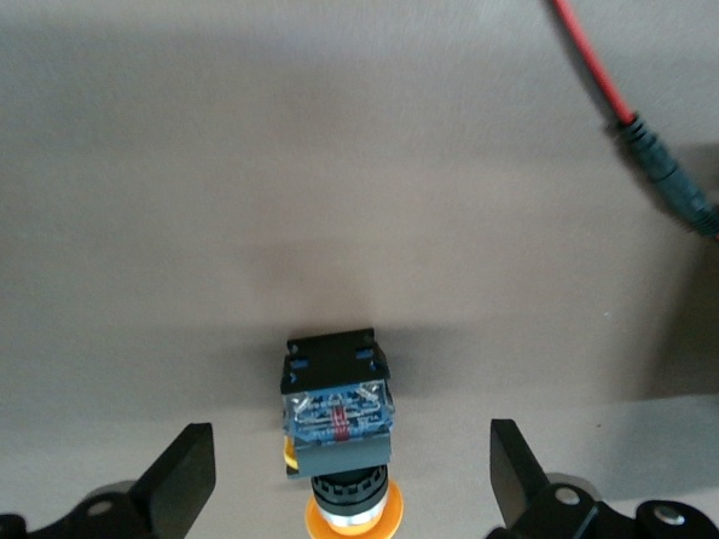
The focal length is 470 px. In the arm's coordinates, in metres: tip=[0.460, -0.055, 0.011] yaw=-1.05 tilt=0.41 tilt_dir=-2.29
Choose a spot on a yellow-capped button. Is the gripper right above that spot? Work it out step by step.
Yellow-capped button: pixel (338, 426)
Spot straight below the gripper: (355, 431)
Offset right in the picture ≈ -0.005 m
Offset up in the picture ≈ 0.010 m
Picture right, in the arm's axes = (cos(yaw), sin(yaw)) = (cos(-1.05), sin(-1.05)) = (0.498, -0.867)
Picture up, in the arm's axes = (-sin(yaw), cos(yaw)) = (0.867, 0.498)
Move = offset right * picture right + offset up * picture up = -0.005 * (0.498, -0.867) + 0.010 * (0.867, 0.498) = (0.006, 0.009) m
New position = tip + move = (0.460, -0.055) + (0.006, 0.009) = (0.466, -0.046) m
Distance to move = sqrt(0.006^2 + 0.009^2) = 0.011 m
Lined up (within 0.02 m)? 0.011 < 0.02, so yes
